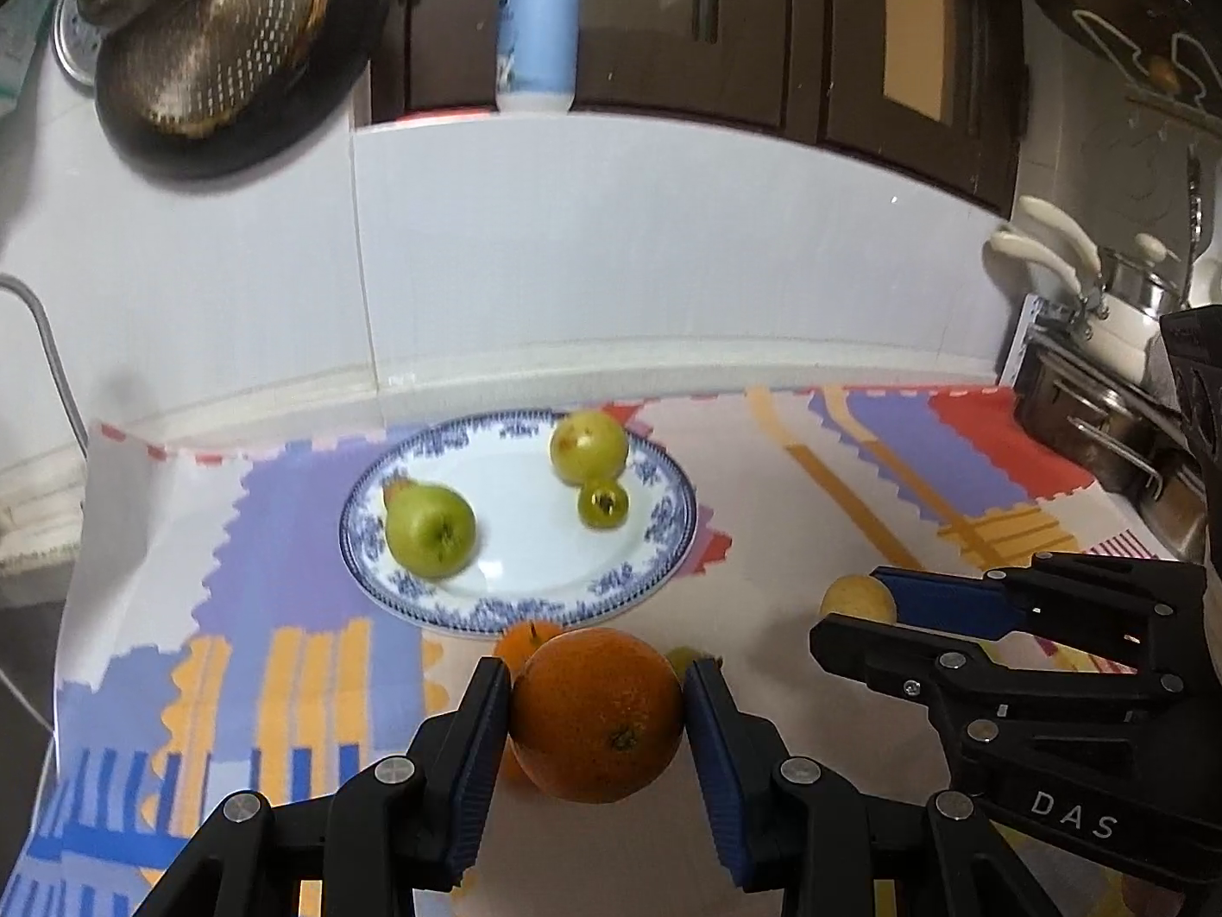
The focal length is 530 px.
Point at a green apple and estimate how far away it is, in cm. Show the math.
Position in the image: (430, 529)
Endpoints: (429, 483), (432, 583)
Apparent span = sqrt((432 - 429)**2 + (583 - 483)**2) = 100 px
Real span ~ 5.2 cm
Distance = focal length * real span / apparent span = 530 * 5.2 / 100 = 27.6 cm
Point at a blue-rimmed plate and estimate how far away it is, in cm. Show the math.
Position in the image: (663, 545)
Endpoints: (338, 543), (696, 500)
Apparent span = sqrt((696 - 338)**2 + (543 - 500)**2) = 361 px
Real span ~ 21.6 cm
Distance = focal length * real span / apparent span = 530 * 21.6 / 361 = 31.7 cm
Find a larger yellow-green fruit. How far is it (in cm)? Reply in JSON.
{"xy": [589, 445], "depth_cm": 32.2}
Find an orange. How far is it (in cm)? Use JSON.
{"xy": [596, 714], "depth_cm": 10.2}
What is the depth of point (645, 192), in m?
0.33
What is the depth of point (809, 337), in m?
0.45
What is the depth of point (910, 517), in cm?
34.2
